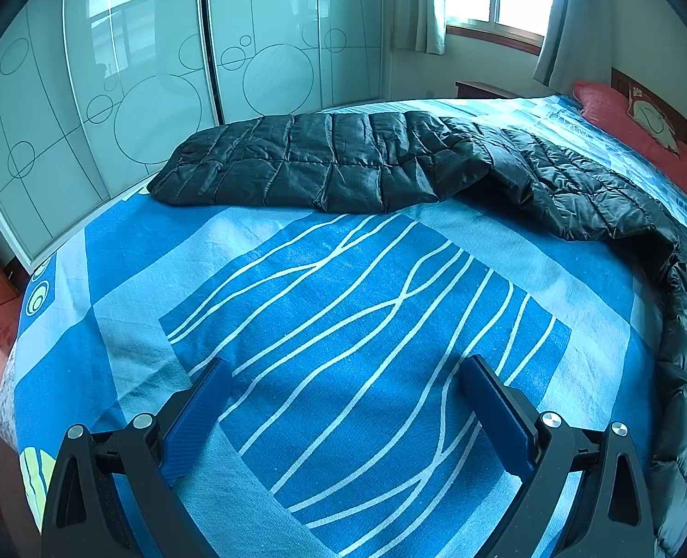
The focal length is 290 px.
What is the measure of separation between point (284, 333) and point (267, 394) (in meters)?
0.026

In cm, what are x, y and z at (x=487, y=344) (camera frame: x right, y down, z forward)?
(6.0, 2.7, 10.5)

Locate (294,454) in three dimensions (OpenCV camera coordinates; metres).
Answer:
(-0.016, 0.058, 0.079)

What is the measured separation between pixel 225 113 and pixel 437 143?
1568 mm

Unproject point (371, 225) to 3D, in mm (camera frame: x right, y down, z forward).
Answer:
(15, -30, 154)

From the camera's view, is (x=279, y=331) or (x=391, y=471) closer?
(x=391, y=471)

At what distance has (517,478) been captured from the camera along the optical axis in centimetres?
6.7

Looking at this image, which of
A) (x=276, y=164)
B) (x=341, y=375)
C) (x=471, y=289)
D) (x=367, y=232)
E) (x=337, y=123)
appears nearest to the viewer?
(x=341, y=375)

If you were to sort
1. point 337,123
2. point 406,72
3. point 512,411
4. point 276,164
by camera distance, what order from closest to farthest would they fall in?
1. point 512,411
2. point 276,164
3. point 337,123
4. point 406,72

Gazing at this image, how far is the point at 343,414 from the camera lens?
0.088 meters

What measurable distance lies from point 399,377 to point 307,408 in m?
0.035

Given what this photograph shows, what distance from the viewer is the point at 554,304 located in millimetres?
115

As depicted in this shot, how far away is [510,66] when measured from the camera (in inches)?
42.94

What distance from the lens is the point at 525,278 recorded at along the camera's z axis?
5.00 inches

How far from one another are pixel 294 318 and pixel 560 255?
160mm

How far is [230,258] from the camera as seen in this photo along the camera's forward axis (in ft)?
0.454

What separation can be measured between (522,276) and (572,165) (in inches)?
7.27

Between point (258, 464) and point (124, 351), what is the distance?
0.272ft

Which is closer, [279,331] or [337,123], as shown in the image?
[279,331]

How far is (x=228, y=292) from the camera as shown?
0.404 feet

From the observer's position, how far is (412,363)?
0.331 feet

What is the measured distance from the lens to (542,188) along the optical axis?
0.156 metres

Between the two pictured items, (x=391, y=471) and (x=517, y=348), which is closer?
(x=391, y=471)
